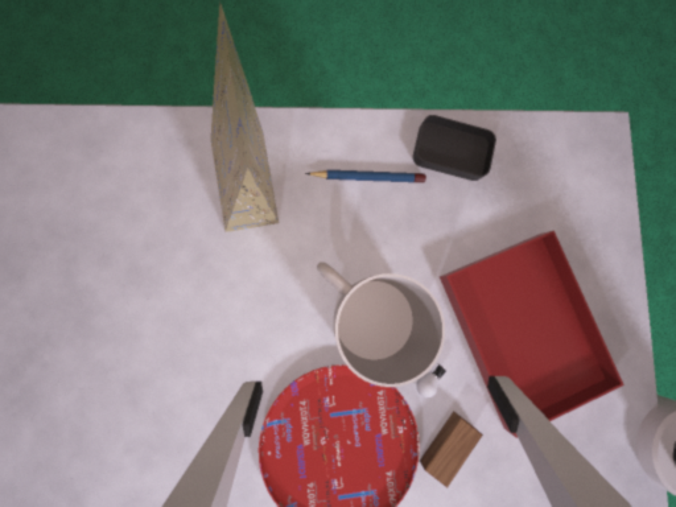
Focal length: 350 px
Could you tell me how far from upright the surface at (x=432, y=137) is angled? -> approximately 90 degrees
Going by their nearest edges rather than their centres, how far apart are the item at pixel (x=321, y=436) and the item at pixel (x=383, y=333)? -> approximately 0.005m
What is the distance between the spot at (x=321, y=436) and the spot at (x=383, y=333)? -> approximately 0.116m
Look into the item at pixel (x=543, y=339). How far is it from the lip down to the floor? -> approximately 0.019m
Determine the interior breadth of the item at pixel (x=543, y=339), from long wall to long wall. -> approximately 0.117m
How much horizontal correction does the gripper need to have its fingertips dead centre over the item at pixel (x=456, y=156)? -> approximately 0.221m
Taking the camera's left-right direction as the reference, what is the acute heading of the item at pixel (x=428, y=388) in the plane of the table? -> approximately 48 degrees
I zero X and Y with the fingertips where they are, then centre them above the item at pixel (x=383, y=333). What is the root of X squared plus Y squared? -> approximately 0.036m
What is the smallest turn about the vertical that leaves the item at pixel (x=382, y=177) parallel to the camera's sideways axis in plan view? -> approximately 1 degree
